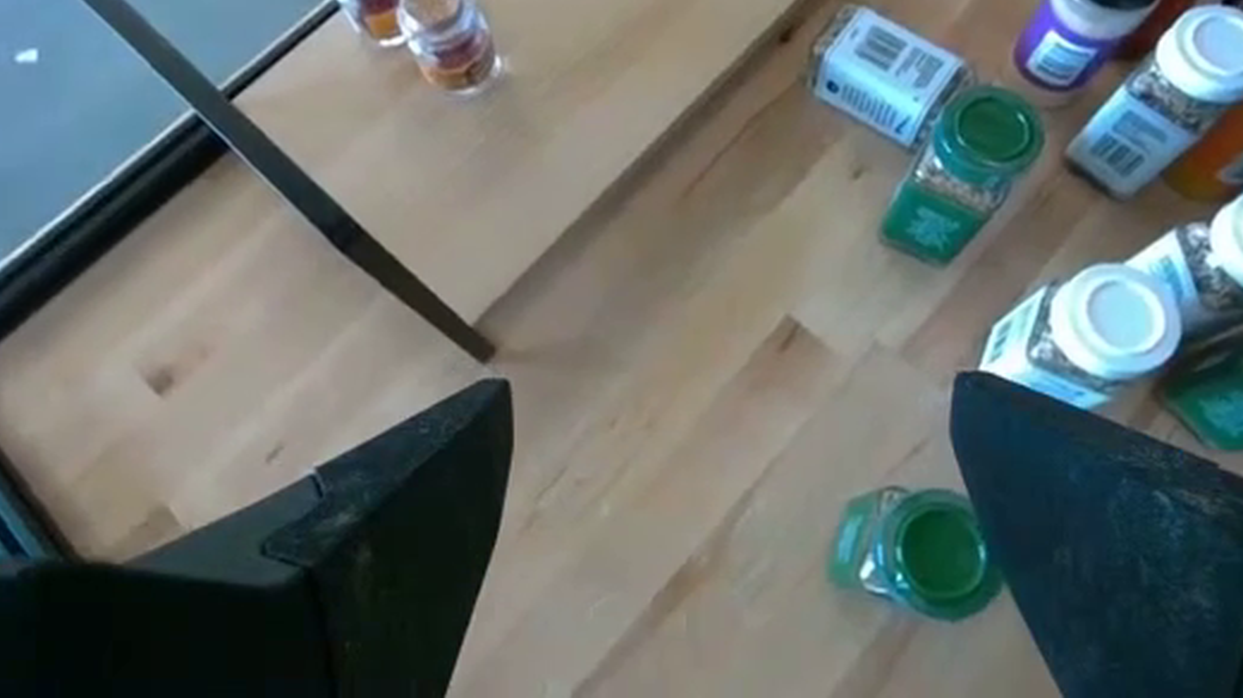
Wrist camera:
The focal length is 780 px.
The real-world width of the green-lidded jar at x=978, y=151 is close to 4 cm.
